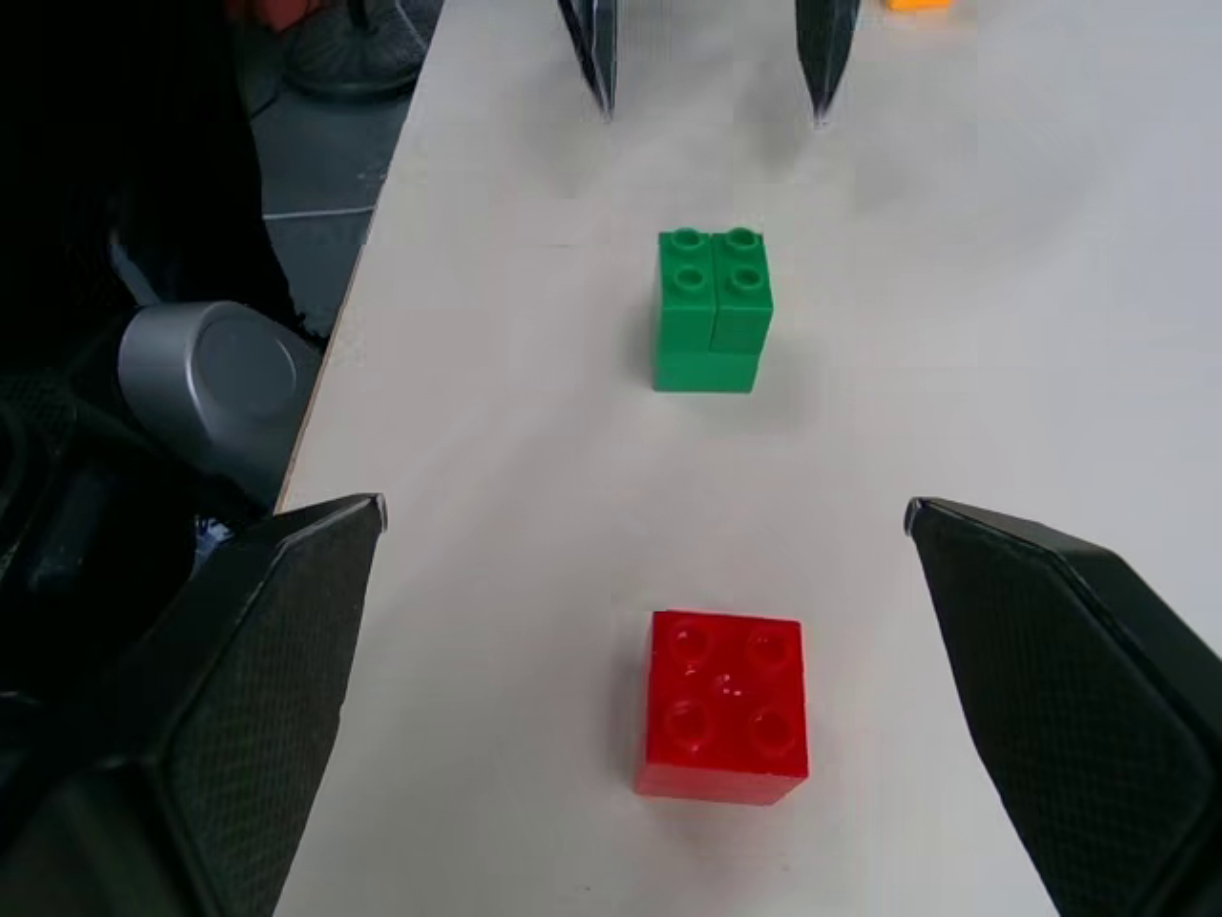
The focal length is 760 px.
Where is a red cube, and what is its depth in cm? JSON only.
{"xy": [726, 703], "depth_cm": 15.0}
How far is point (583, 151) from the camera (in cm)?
30.4
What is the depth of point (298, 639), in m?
0.074
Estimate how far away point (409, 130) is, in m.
0.314
